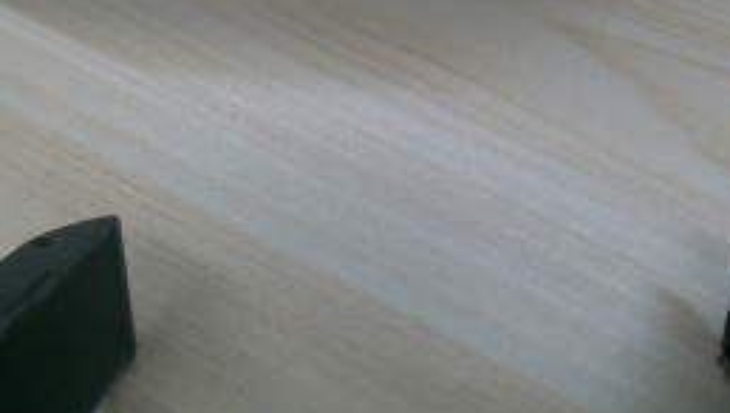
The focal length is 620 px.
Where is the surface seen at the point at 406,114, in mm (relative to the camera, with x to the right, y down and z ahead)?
(8, -18, 119)

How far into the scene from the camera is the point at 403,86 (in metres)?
0.12

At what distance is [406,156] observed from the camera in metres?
0.12

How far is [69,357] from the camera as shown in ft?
0.23

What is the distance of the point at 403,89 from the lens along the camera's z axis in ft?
0.40

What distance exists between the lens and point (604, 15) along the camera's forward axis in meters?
0.13

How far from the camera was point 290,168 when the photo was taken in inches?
4.48

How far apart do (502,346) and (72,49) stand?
10.3 cm

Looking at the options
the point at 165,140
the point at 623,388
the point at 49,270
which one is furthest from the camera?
the point at 165,140

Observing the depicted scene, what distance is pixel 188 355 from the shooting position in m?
0.10

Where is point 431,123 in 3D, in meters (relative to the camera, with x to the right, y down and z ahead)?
(0.013, -0.016, 0.118)

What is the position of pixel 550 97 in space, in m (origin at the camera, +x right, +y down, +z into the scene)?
(0.036, -0.021, 0.120)

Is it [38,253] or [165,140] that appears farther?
[165,140]

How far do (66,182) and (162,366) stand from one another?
0.04 m

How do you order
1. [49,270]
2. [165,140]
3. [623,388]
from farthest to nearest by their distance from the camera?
[165,140] → [623,388] → [49,270]

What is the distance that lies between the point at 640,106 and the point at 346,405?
0.08 m

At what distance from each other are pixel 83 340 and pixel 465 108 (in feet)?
0.26

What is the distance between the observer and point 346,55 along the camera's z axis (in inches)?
4.94

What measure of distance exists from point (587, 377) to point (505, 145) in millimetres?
44

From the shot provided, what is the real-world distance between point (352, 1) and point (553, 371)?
0.09 meters

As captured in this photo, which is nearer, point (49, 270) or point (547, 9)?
point (49, 270)

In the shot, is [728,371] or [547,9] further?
[547,9]

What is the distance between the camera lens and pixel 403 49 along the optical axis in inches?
4.95
